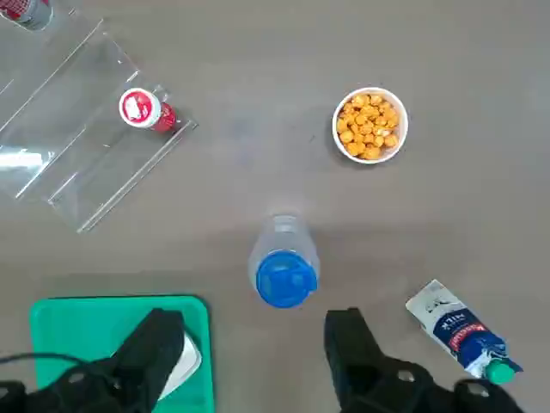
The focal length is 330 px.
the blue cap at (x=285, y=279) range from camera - 36.1 cm
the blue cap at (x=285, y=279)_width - 6.2 cm
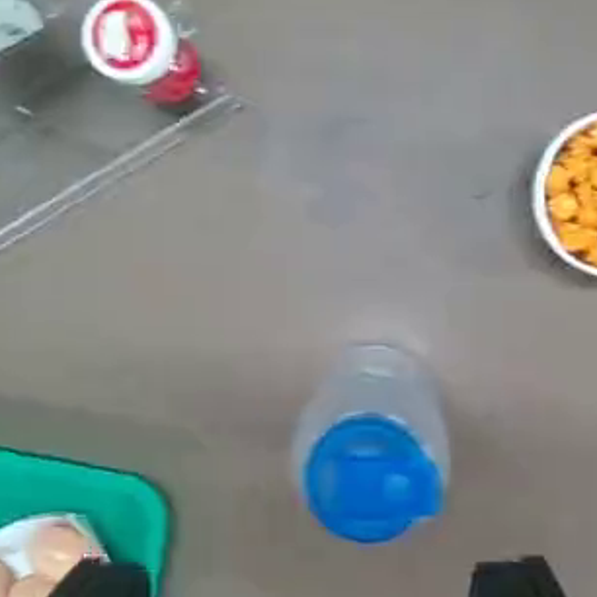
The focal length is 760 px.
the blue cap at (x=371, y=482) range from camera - 36.7 cm
